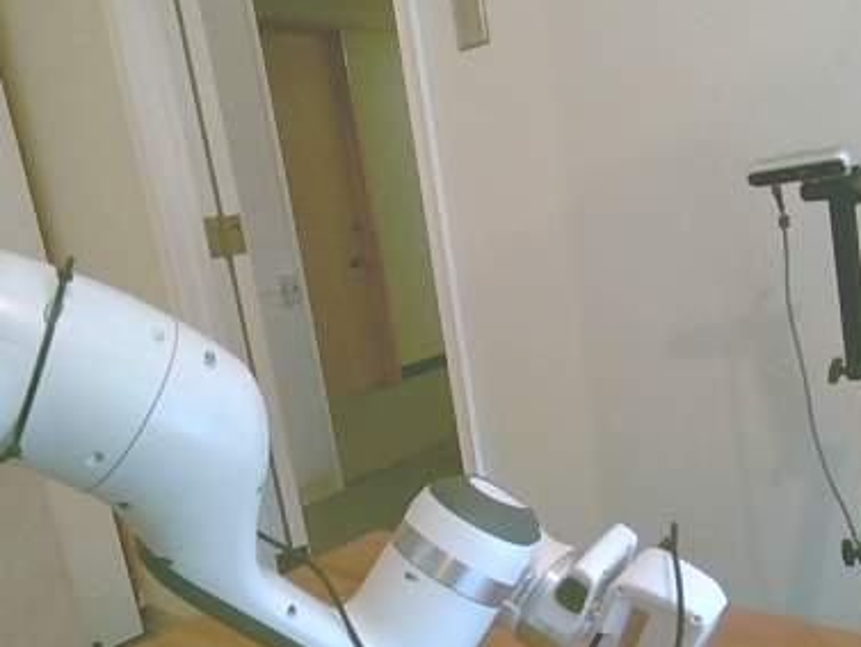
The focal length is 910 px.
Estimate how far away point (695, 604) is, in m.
0.606
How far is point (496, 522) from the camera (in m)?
0.622
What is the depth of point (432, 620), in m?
0.616
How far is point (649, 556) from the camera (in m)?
0.641
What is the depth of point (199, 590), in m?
0.543
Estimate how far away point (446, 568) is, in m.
0.614
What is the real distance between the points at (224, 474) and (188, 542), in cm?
4.9
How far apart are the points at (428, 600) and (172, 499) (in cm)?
19.0
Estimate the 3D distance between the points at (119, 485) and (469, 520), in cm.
22.5
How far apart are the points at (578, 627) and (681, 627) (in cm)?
8.0
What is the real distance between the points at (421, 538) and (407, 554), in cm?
1.5
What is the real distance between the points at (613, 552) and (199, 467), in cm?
29.5
